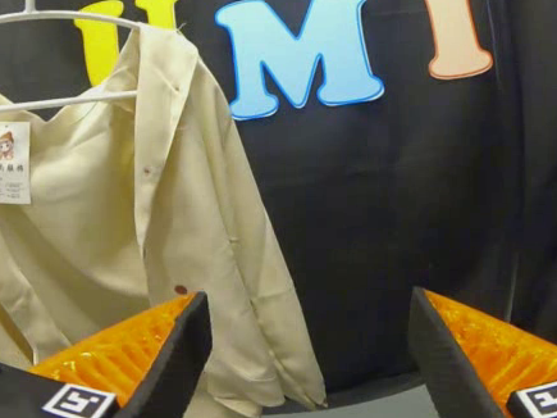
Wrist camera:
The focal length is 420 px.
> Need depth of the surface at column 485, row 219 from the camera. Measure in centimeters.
About 95.9 cm from the camera.
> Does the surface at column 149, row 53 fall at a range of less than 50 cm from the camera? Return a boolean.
true
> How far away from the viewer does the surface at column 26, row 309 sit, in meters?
Close to 0.331 m.
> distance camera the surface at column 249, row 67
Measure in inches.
Approximately 33.0 in.
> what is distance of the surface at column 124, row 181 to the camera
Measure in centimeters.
About 39.1 cm.
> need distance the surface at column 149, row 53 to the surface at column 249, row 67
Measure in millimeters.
Just about 525 mm.
